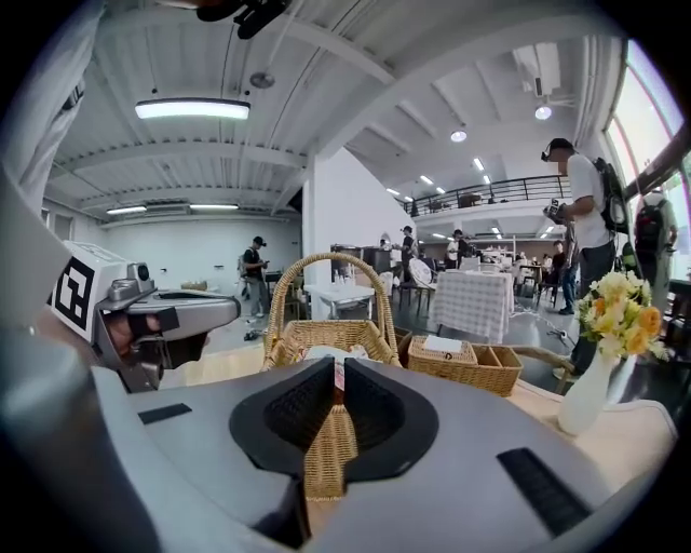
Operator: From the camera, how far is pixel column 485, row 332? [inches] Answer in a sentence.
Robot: Pixel column 485, row 332 appears at a camera distance of 42.7 in.
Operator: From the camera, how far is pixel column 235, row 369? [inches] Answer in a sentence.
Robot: Pixel column 235, row 369 appears at a camera distance of 17.4 in.
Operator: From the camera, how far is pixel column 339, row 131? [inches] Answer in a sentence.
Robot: Pixel column 339, row 131 appears at a camera distance of 60.6 in.
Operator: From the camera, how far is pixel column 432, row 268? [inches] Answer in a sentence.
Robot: Pixel column 432, row 268 appears at a camera distance of 82.9 in.
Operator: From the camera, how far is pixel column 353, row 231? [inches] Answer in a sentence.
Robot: Pixel column 353, row 231 appears at a camera distance of 118.3 in.
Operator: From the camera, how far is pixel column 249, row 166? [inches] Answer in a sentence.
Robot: Pixel column 249, row 166 appears at a camera distance of 94.1 in.
